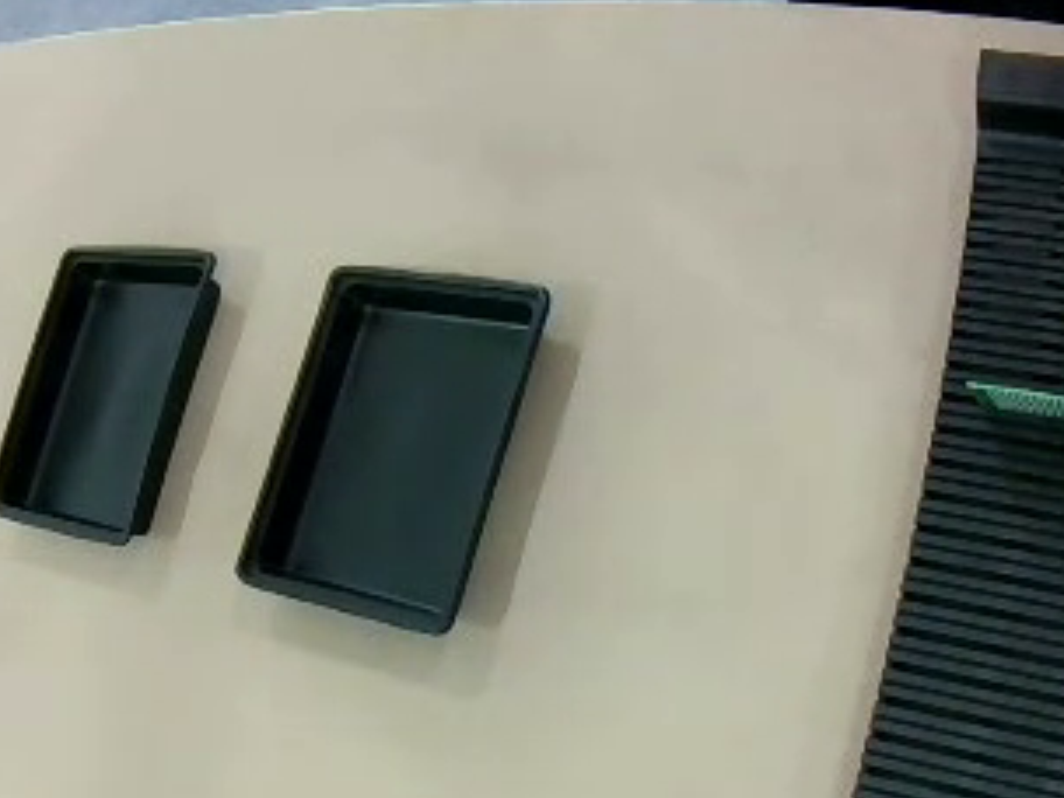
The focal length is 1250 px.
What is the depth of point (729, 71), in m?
0.649
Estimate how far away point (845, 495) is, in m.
0.578
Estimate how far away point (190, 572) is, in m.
0.740
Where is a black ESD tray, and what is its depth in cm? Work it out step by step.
Position in the image: (113, 362)
Opposite edges: (61, 530), (147, 249)
Apparent size = √((147 − 61)² + (530 − 249)²) = 294 px
Physical size ≈ 19.2 cm
Distance = focal length × physical size ÷ apparent size = 1250 × 19.2 ÷ 294 = 81.6 cm
